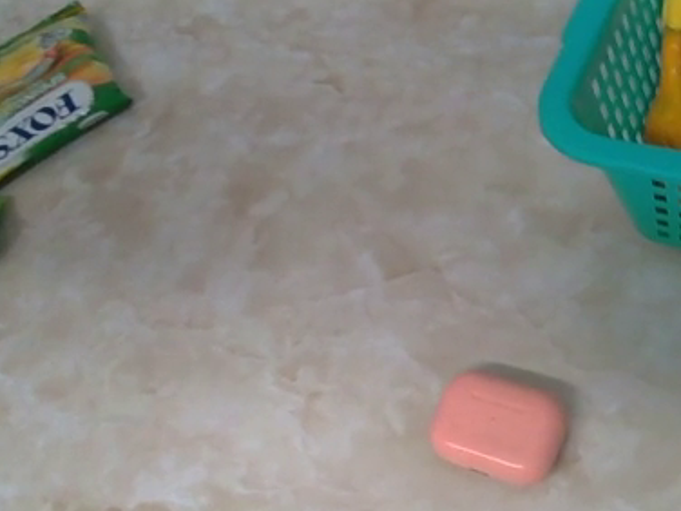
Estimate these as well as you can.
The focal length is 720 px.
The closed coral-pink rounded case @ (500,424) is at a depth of 309 mm.
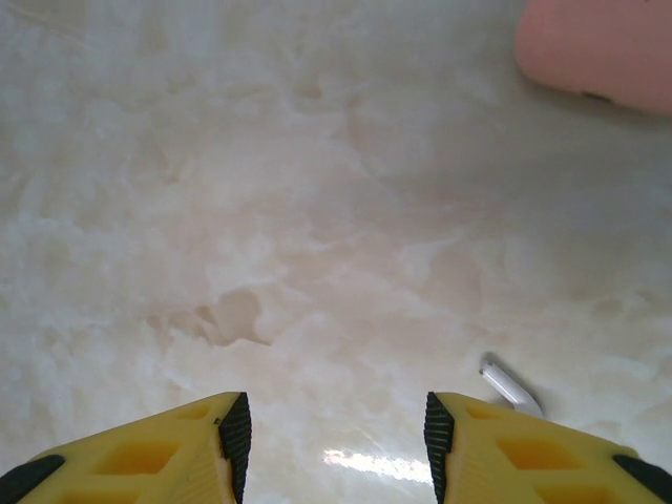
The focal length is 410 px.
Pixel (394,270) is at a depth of 162 mm.
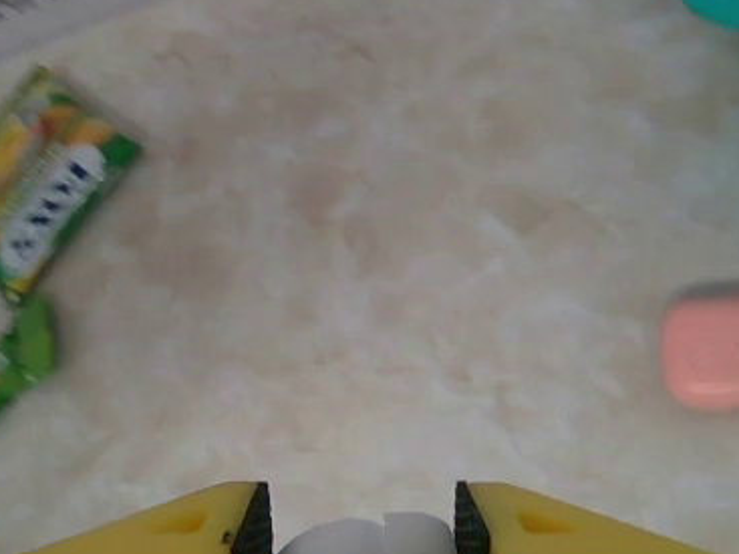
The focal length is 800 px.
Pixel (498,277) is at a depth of 389 mm.
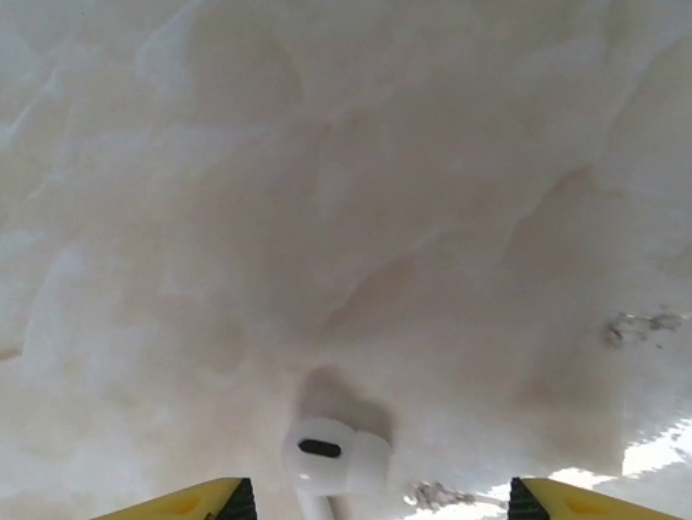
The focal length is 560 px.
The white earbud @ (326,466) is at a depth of 118 mm.
